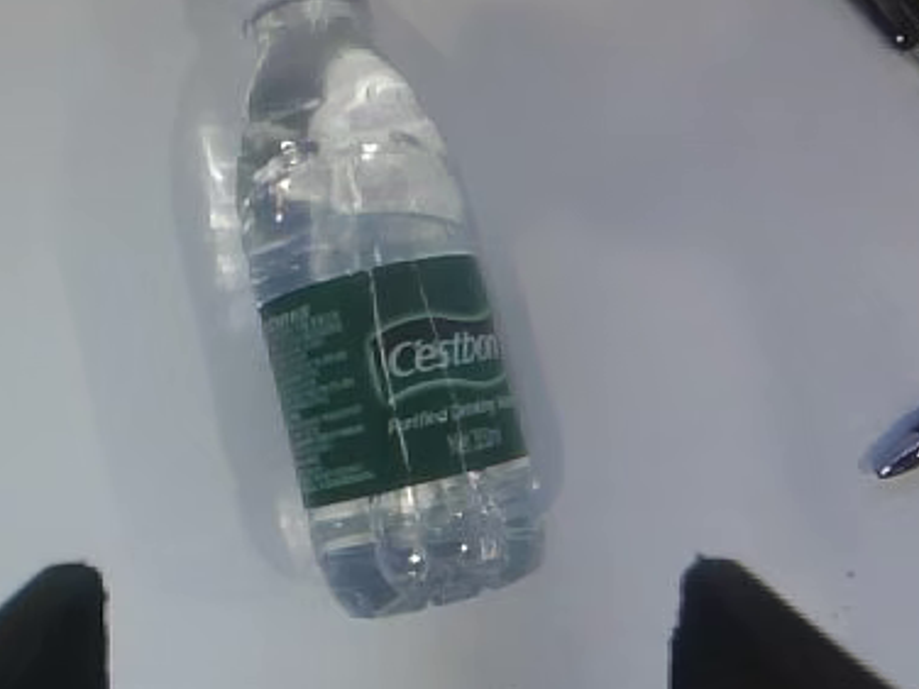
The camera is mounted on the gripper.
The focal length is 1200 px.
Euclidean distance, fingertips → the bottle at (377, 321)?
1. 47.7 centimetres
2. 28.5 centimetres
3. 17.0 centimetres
3
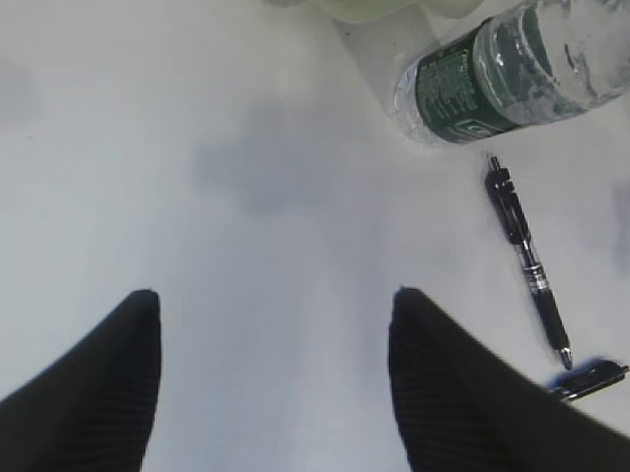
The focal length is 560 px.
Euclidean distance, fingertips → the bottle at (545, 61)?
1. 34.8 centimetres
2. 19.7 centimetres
2
